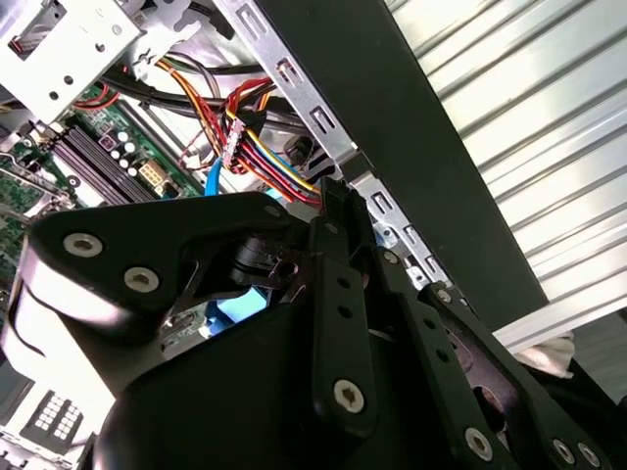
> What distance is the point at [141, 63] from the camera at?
Approximately 24.6 centimetres
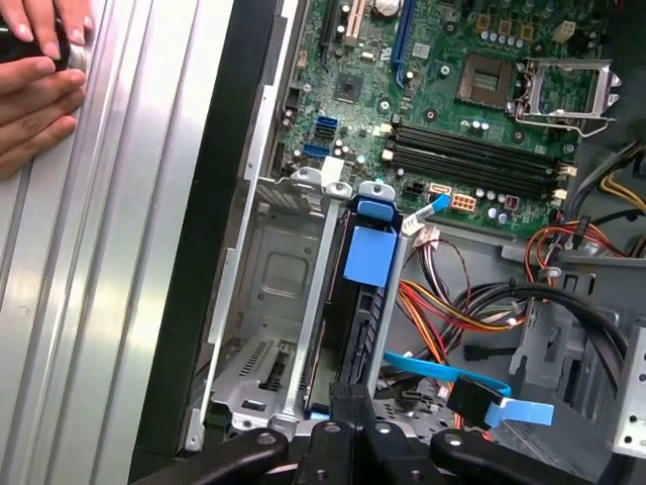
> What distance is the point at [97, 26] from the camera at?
Approximately 35.0 centimetres
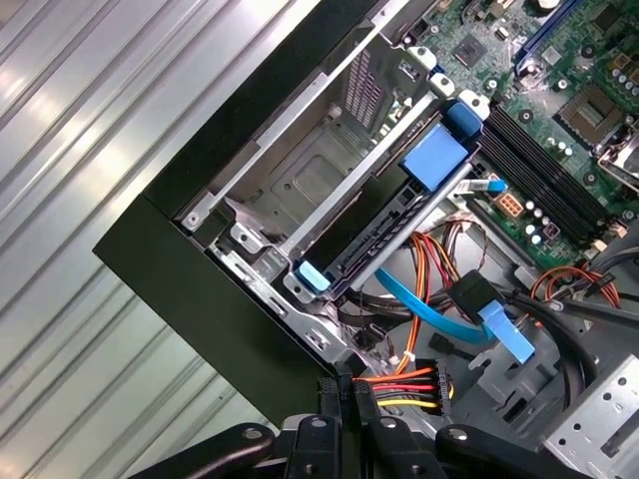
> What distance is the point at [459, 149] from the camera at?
Approximately 18.9 centimetres
